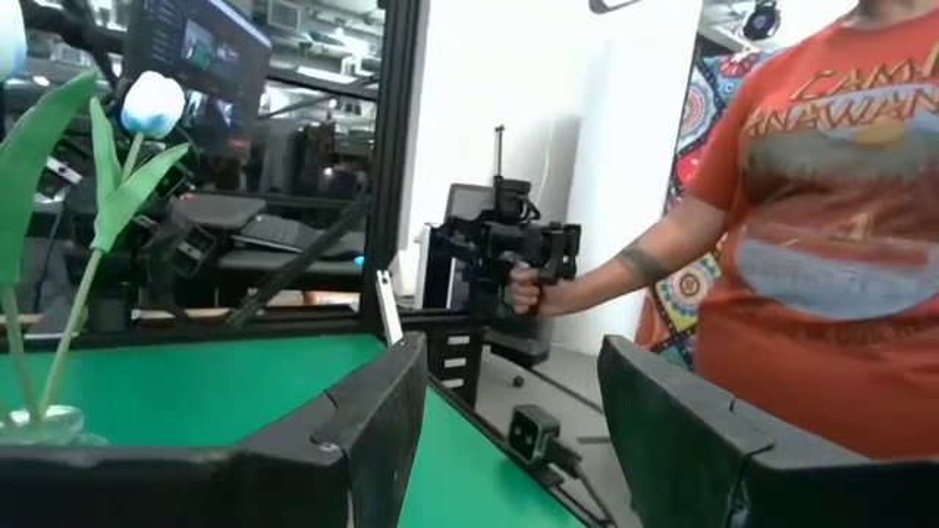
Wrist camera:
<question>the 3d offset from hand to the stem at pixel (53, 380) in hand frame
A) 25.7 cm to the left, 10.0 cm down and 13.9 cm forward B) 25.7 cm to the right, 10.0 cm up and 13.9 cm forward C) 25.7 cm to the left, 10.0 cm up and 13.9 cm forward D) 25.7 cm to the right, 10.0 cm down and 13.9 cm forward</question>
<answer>A</answer>
